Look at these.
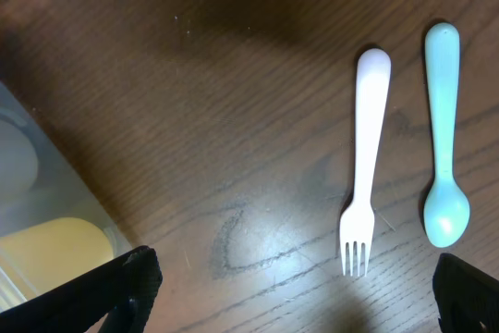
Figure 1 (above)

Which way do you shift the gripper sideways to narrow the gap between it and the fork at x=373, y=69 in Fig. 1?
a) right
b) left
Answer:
a)
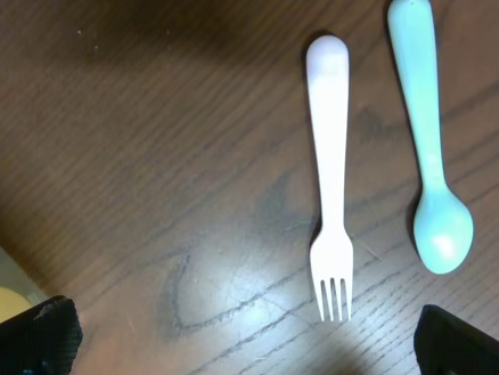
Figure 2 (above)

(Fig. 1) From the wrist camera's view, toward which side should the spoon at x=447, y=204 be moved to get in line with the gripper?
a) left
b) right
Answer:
a)
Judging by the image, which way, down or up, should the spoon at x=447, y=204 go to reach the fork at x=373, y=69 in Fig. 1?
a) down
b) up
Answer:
b)
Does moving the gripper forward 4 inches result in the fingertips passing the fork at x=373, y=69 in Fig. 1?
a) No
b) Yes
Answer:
a)
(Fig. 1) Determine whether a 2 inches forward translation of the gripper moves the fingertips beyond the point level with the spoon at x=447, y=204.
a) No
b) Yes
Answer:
a)
